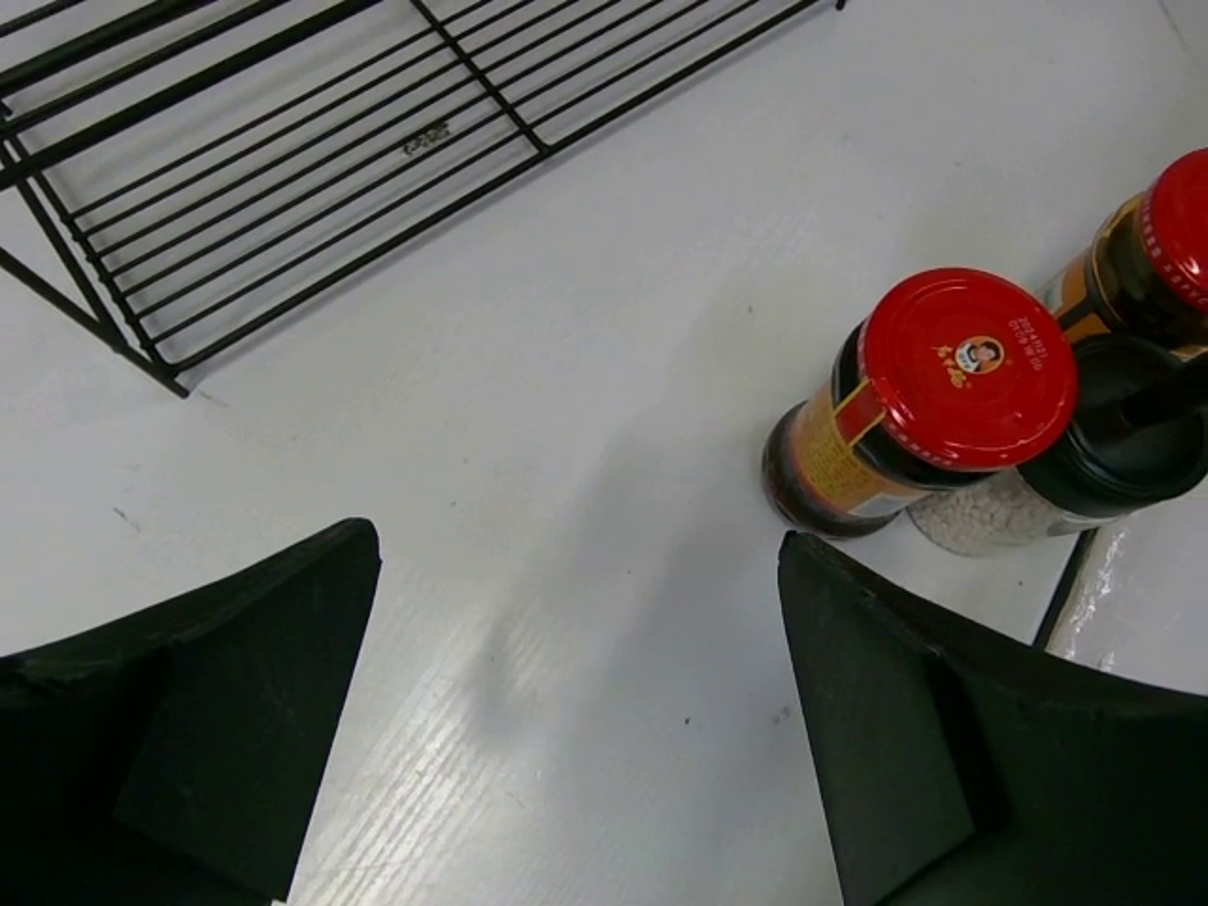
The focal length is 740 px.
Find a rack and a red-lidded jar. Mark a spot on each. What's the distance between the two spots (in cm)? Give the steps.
Rack: at (212, 159), depth ≈ 38.0 cm
Red-lidded jar: at (950, 387), depth ≈ 22.0 cm
Gap across the image ≈ 33.4 cm
Depth gap = 38.0 - 22.0 = 16.0 cm
Total distance = sqrt(gap across the image^2 + depth gap^2) = sqrt(33.4^2 + 16.0^2) = 37.0 cm
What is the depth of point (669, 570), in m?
0.33
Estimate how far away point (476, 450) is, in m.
0.34
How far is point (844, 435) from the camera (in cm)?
24.6
